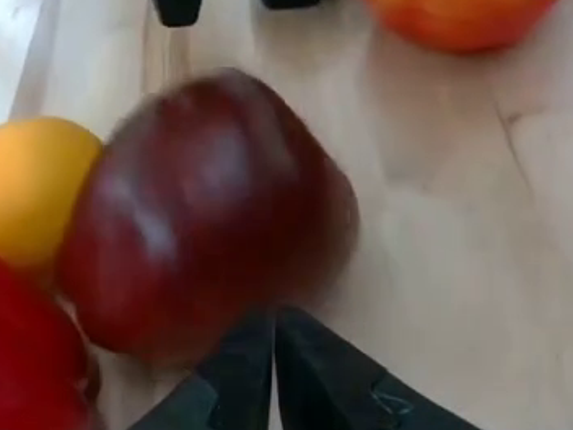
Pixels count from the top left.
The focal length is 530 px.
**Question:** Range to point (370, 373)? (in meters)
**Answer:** 0.075 meters

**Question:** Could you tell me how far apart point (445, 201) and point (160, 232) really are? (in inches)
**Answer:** 4.2 inches

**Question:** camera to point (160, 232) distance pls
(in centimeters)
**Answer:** 12.5 centimeters

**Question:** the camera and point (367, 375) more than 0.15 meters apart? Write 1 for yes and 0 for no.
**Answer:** 0

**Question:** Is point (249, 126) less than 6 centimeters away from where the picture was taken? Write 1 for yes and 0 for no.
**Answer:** 0

